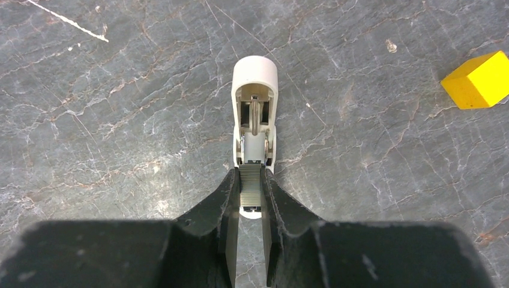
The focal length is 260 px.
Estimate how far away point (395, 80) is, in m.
0.183
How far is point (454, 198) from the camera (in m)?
0.188
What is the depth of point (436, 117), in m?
0.184
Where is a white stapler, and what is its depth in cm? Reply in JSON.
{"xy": [254, 99], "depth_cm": 12.6}
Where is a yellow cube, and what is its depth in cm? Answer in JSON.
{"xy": [480, 79], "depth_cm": 15.8}
